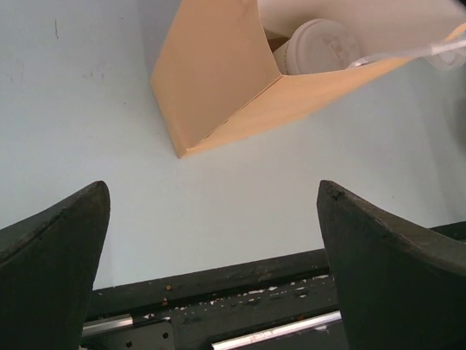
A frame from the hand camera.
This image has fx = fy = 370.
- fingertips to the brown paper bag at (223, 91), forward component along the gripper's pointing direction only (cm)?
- 14.3 centimeters
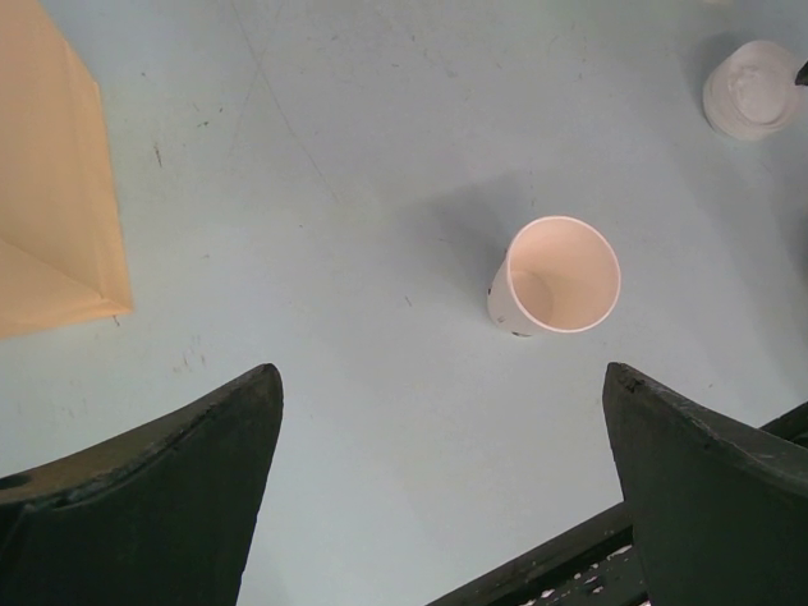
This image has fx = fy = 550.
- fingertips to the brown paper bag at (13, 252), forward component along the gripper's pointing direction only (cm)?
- 12.4 centimeters
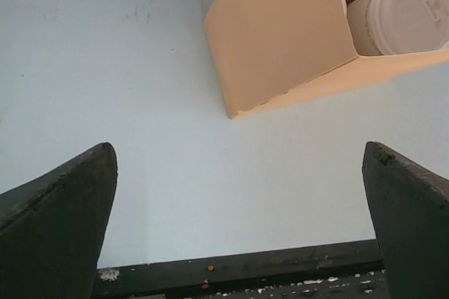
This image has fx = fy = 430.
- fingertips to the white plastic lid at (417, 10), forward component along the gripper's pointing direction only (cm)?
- 21.9 centimeters
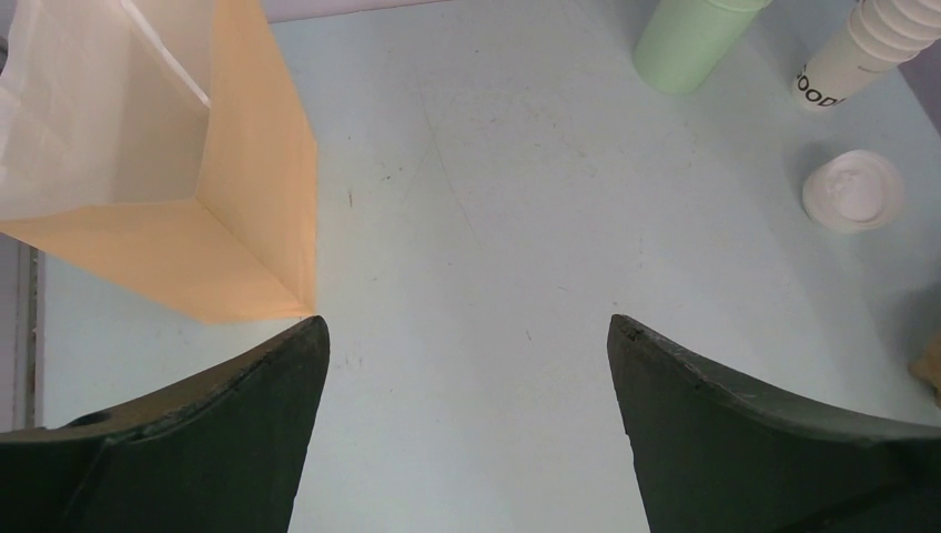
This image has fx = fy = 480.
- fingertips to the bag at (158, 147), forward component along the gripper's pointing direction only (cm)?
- 26.2 centimeters
